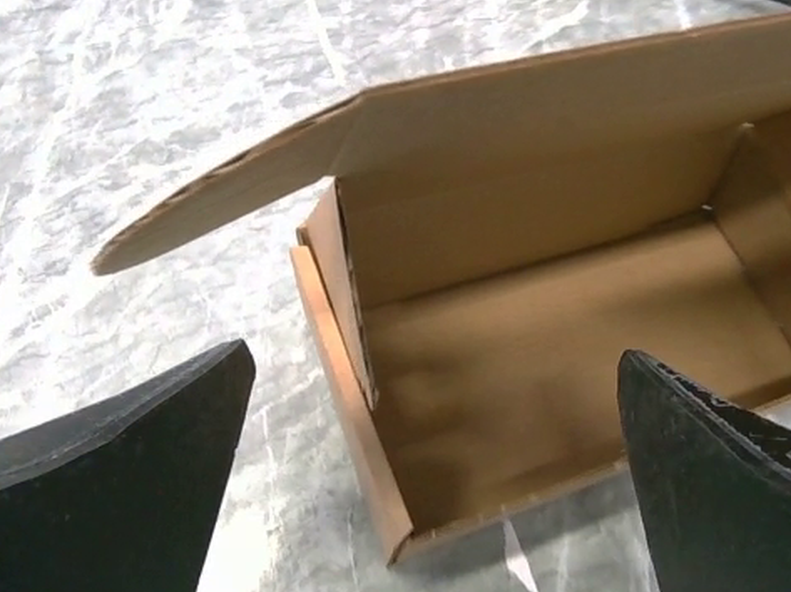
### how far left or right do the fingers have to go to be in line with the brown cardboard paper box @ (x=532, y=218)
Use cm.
Right by 3.1 cm

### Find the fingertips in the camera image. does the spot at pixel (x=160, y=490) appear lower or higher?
Lower

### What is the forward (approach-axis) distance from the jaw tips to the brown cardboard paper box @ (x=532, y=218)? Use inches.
3.3 in

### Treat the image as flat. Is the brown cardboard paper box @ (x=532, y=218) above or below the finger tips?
Above

